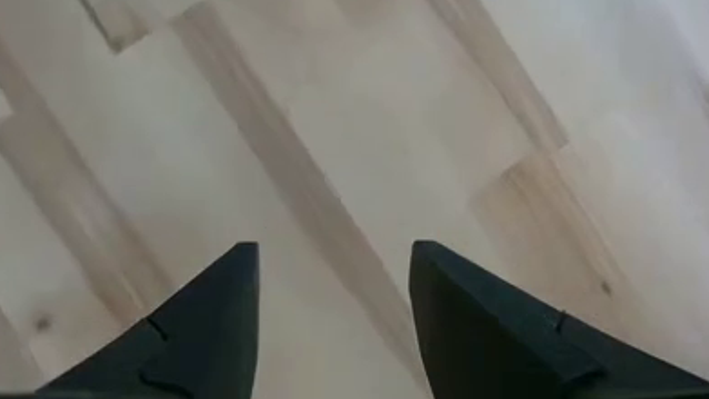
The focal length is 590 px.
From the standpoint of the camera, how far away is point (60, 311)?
215 millimetres

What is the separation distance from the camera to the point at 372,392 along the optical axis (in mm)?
243

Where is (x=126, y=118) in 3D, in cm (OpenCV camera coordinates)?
(-9.0, -3.2, 22.2)

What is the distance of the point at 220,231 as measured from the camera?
0.754 feet

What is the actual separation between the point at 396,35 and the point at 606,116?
0.334ft

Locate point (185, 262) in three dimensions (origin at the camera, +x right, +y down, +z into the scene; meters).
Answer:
(-0.066, 0.024, 0.226)

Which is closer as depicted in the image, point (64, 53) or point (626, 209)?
point (64, 53)

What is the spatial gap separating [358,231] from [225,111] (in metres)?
0.07

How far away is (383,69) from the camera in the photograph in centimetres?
24.8

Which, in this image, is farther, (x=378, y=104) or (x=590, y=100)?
(x=590, y=100)

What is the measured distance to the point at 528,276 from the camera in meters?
0.26

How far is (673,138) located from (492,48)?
0.09 m

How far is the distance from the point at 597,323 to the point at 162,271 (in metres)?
0.19

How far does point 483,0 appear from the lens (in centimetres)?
26.0

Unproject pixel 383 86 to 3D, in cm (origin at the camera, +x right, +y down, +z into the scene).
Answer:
(1.2, -4.8, 24.8)

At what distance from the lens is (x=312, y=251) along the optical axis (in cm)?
23.9

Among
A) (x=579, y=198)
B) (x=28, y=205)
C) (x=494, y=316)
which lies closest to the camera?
(x=494, y=316)

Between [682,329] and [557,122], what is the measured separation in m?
0.11

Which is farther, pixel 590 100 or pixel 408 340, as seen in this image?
pixel 590 100

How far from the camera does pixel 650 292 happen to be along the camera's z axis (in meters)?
0.27

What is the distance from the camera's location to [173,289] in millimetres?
225

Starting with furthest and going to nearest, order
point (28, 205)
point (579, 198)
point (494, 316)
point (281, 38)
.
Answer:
1. point (579, 198)
2. point (281, 38)
3. point (28, 205)
4. point (494, 316)

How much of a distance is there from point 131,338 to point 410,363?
0.636ft
